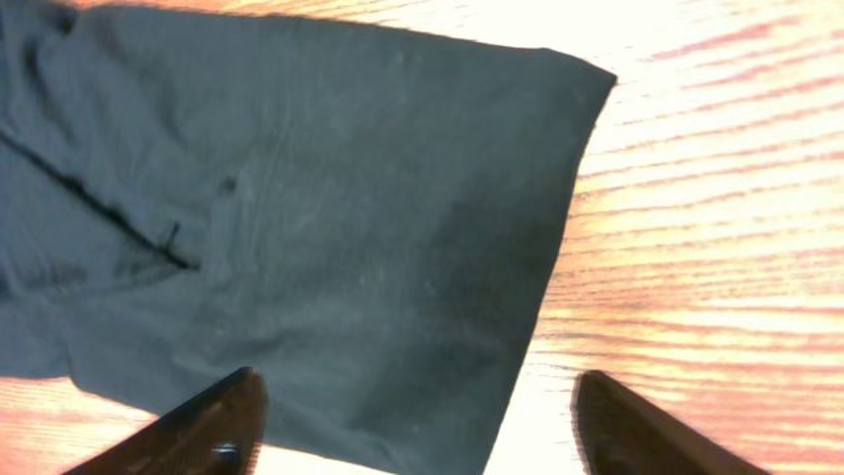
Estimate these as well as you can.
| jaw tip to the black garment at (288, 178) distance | 0.174 m |
